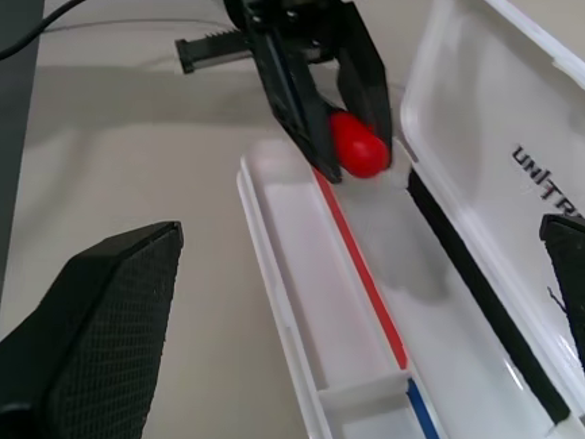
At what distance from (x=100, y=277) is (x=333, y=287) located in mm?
158

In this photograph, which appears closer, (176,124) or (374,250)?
(374,250)

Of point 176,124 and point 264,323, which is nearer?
point 264,323

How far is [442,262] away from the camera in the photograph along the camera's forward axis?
23.3 cm

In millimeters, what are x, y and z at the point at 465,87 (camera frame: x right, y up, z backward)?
(79, 60, -236)

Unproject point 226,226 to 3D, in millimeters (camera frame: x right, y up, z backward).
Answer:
(-31, -3, -254)

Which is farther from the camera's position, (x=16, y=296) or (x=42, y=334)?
(x=16, y=296)

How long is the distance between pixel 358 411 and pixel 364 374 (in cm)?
1.3

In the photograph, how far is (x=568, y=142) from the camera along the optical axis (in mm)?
180

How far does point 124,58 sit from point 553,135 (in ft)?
0.896

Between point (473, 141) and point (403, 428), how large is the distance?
125 mm

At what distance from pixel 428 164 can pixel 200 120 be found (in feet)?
0.442

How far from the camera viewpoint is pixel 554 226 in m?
0.095

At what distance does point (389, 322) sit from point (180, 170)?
0.458 ft

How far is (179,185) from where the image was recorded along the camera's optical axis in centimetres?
27.4

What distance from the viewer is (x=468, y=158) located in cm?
23.5

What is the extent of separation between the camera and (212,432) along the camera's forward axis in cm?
18.2

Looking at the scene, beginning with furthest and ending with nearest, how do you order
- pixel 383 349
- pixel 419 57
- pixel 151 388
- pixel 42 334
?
pixel 419 57
pixel 383 349
pixel 151 388
pixel 42 334

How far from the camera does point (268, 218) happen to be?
251mm

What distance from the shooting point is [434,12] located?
0.242 m

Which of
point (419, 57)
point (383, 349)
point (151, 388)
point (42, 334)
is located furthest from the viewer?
point (419, 57)

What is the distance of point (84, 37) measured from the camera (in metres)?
0.368

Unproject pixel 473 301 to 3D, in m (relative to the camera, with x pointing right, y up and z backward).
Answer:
(0.074, -0.034, -0.217)
